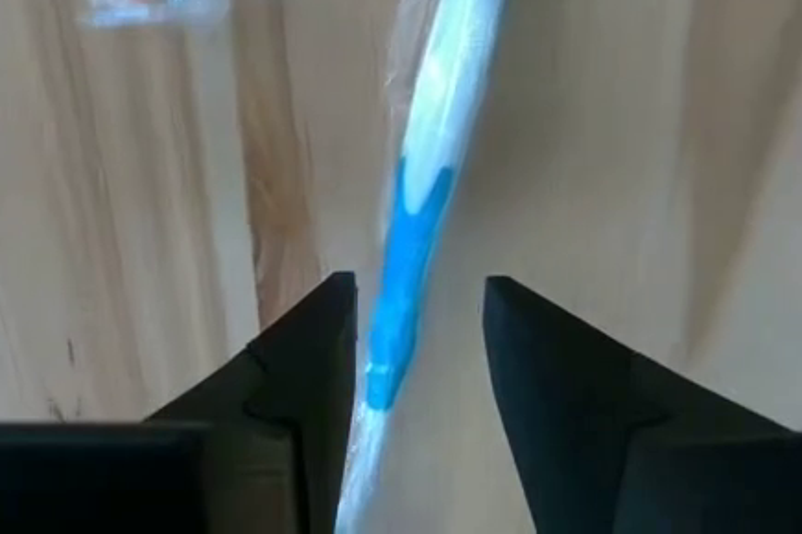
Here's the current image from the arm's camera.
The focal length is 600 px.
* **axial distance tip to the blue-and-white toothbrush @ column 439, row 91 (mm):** 25
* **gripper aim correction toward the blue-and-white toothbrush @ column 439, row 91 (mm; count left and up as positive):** (-5, 36)
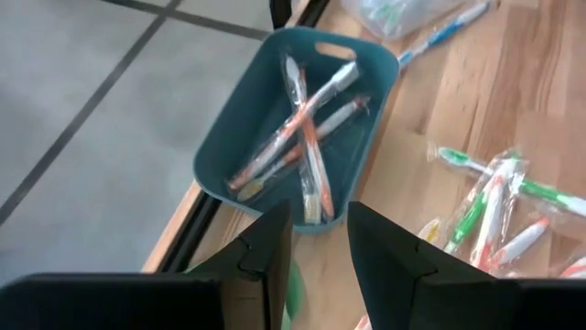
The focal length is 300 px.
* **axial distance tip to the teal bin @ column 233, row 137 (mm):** 199
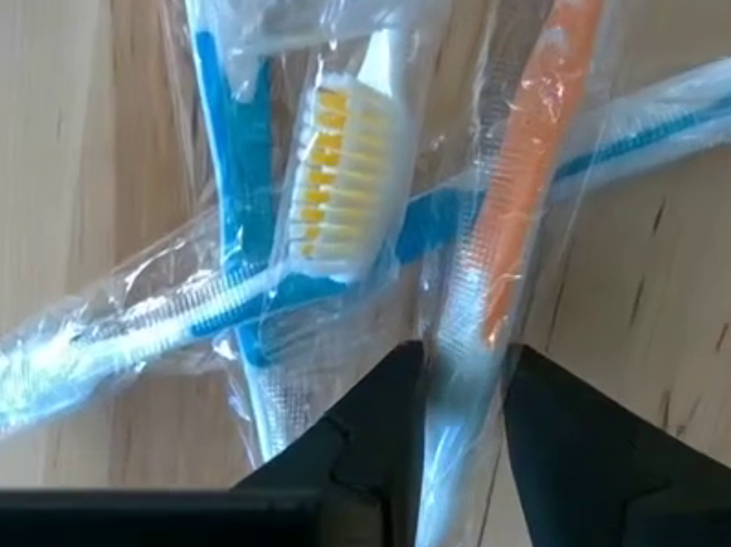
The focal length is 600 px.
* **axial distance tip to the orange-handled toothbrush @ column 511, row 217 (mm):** 7
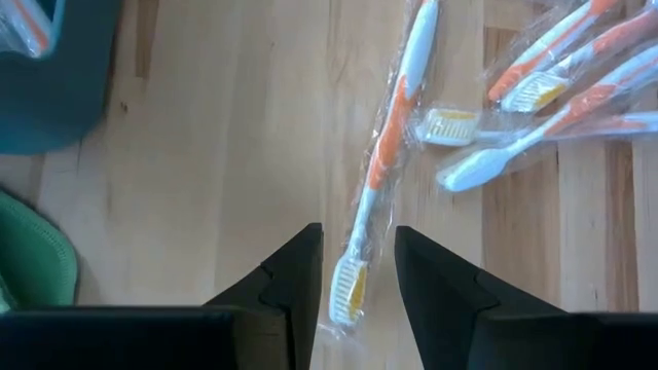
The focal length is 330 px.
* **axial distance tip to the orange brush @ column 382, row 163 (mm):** 68
